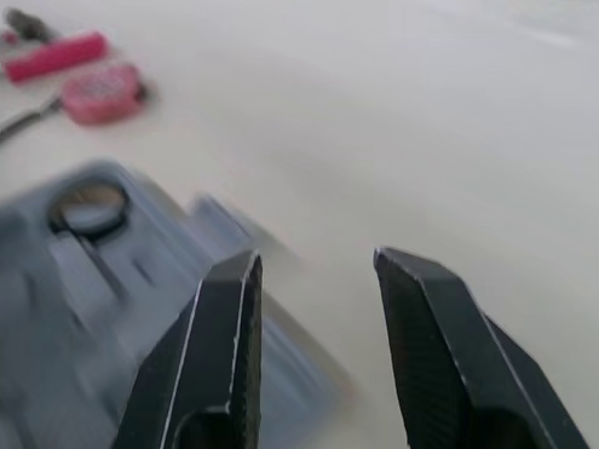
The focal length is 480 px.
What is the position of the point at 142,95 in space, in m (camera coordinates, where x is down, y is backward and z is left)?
(-0.105, -0.383, 0.128)

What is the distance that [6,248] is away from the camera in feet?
0.77

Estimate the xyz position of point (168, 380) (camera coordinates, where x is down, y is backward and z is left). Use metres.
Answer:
(0.020, -0.061, 0.017)

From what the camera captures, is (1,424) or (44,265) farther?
(44,265)

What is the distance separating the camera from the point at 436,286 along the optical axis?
75mm

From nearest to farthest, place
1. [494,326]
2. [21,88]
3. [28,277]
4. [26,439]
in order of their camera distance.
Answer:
[494,326] → [26,439] → [28,277] → [21,88]

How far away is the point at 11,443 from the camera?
170mm

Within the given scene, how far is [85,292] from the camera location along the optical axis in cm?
22.4

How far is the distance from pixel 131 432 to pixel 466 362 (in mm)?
43

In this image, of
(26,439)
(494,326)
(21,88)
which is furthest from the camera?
(21,88)

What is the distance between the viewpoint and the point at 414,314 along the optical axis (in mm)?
76

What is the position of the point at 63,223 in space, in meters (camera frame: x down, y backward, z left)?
(-0.001, -0.245, 0.125)

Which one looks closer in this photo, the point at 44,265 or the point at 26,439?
the point at 26,439

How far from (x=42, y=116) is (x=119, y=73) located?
0.07 m

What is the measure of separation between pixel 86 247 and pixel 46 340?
0.182 ft

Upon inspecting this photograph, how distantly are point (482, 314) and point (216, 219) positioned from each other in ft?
0.66

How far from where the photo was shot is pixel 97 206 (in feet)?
0.84

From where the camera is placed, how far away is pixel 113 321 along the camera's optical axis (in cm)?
21.3

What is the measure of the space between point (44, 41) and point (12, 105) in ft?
0.37

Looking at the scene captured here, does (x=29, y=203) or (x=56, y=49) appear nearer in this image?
(x=29, y=203)

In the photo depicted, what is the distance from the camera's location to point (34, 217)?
0.25m

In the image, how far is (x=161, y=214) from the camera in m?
0.26

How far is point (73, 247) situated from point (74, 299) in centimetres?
3.2
